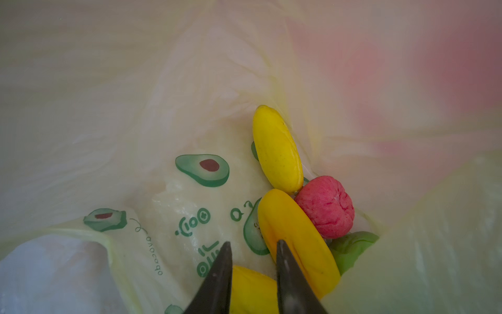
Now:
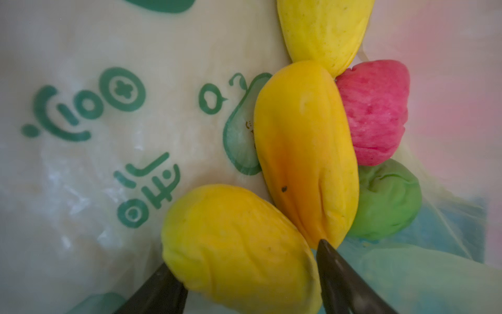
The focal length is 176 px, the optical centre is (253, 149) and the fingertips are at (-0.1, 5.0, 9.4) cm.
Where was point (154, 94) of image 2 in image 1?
[213, 215]
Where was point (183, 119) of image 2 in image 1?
[224, 225]
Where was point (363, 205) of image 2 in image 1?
[344, 265]
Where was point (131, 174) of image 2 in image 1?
[204, 249]
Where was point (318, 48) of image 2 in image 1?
[281, 181]
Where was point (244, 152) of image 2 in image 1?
[255, 240]
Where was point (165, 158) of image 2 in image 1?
[217, 243]
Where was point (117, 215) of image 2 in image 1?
[196, 270]
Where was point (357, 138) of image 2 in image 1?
[316, 219]
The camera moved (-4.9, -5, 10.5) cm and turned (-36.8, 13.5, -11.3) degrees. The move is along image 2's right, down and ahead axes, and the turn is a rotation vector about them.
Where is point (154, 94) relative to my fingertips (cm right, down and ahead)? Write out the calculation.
Match in image 1: (213, 215)
Lens distortion: small, but non-square pixels can throw off triangulation
Depth by eye ≈ 8.0 cm
Right of the camera ≈ -4.5 cm
Down from the camera ≈ -2.3 cm
Offset = (right, down, depth) - fingertips = (-4.5, -2.3, 8.0) - (-0.1, 5.0, 9.4) = (-4.4, -7.3, -1.4) cm
Between the fingers? no
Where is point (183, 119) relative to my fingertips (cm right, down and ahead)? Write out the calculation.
Match in image 1: (224, 225)
Lens distortion: small, but non-square pixels can throw off triangulation
Depth by eye ≈ 8.9 cm
Right of the camera = (x - centre x) * depth / focal length = (183 - 253) * 8.9 / 176 = -3.5 cm
Down from the camera = (y - centre y) * depth / focal length = (119 - 149) * 8.9 / 176 = -1.5 cm
Offset = (right, down, depth) - fingertips = (-3.5, -1.5, 8.9) - (-0.1, 5.0, 9.4) = (-3.4, -6.5, -0.5) cm
Between the fingers? no
